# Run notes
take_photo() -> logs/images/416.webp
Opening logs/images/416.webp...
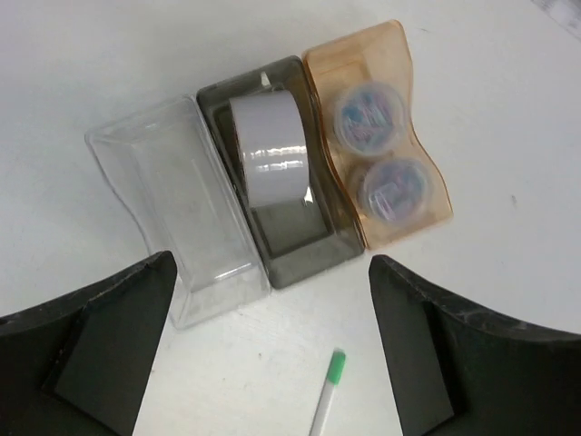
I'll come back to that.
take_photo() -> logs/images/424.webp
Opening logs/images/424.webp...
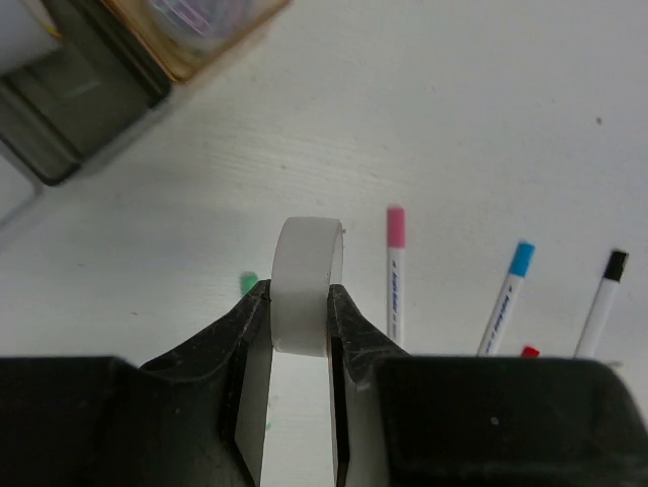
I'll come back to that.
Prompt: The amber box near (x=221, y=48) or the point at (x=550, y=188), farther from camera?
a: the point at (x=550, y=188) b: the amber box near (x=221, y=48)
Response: a

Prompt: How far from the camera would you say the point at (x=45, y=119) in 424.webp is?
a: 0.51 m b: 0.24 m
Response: b

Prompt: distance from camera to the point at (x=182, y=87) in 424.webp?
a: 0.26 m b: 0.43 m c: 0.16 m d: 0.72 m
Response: a

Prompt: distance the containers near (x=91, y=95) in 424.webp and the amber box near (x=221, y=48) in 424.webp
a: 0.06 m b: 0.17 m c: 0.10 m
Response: c

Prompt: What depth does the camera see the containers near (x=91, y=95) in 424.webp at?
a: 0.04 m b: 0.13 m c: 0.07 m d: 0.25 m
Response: d

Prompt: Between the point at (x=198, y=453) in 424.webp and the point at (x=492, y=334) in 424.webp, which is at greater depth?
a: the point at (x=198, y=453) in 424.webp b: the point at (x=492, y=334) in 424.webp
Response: b

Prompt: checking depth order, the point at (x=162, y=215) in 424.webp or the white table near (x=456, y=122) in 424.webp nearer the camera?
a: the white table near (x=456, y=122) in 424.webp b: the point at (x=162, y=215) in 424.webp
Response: b

